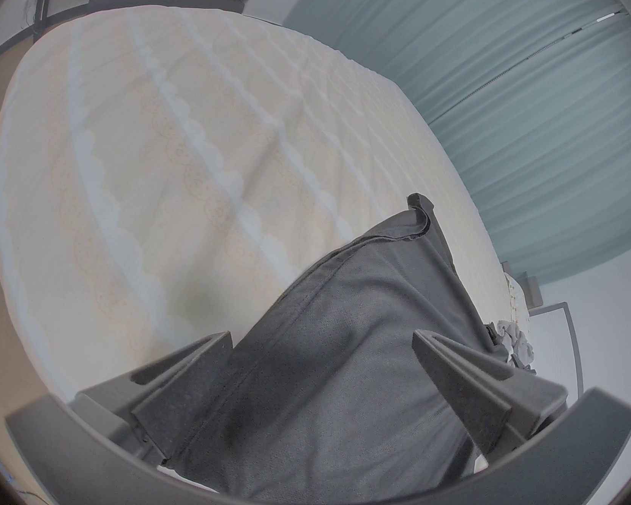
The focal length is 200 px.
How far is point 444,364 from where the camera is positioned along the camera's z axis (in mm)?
63

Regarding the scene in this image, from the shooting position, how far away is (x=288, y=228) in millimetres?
145

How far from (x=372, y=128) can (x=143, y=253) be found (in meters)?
0.371

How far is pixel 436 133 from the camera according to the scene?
1075mm

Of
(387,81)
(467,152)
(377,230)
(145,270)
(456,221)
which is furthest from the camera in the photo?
(467,152)

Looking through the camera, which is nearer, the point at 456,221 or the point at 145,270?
the point at 145,270

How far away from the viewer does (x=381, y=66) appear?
998 millimetres

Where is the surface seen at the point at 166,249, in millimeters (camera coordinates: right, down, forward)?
(-82, 0, 92)

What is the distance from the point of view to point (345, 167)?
0.684 feet

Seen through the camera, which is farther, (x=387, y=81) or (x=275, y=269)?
(x=387, y=81)

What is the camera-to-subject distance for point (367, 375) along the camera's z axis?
13.9cm

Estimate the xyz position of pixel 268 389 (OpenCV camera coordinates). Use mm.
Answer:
(-26, 76, 96)

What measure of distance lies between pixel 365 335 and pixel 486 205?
1600 mm

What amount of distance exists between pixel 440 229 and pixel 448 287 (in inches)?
4.08

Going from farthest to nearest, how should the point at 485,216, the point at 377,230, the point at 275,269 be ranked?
the point at 485,216 > the point at 377,230 > the point at 275,269

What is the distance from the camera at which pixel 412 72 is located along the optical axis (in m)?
0.918

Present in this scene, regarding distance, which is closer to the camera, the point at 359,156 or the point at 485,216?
the point at 359,156

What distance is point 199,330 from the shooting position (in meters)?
0.093

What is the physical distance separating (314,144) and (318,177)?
1.79 inches

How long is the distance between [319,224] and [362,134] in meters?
0.204

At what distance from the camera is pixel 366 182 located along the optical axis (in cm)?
22.5

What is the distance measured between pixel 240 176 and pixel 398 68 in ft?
5.196

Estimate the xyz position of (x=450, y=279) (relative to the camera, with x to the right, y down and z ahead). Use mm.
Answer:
(220, 47, 283)
